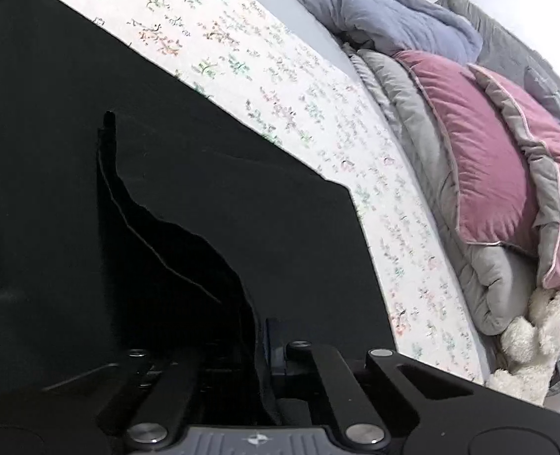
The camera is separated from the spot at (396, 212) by 47.7 cm.
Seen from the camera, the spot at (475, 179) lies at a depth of 58.6 cm.
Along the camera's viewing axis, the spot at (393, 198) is 49.8 cm out.
